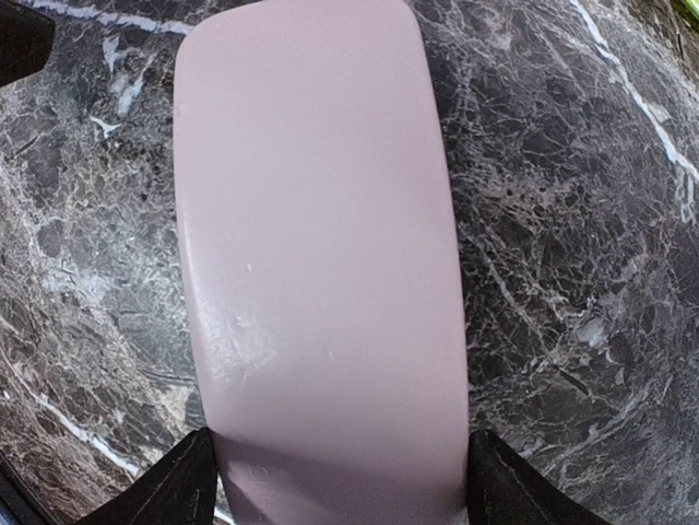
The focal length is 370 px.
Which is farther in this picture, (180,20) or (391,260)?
(180,20)

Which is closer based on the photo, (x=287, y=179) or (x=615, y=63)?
(x=287, y=179)

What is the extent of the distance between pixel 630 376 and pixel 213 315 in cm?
14.7

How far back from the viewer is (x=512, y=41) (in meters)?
0.110

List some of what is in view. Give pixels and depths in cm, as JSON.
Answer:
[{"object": "pink case", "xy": [328, 252], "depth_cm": 8.4}]

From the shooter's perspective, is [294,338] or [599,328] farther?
[599,328]

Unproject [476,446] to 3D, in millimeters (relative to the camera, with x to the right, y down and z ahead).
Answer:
(36, 48, 86)

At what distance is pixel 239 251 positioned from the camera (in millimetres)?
85

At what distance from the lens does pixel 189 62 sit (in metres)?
0.087

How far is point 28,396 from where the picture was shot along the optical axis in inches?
4.93

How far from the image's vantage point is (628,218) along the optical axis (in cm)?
10.9

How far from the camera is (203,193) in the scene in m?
0.086

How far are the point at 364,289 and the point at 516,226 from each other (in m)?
0.062

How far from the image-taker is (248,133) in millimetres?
85

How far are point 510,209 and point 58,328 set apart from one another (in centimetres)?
17.7

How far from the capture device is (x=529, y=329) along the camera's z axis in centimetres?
11.2

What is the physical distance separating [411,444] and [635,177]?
124mm

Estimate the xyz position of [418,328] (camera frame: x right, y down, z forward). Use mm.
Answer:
(18, 15, 83)
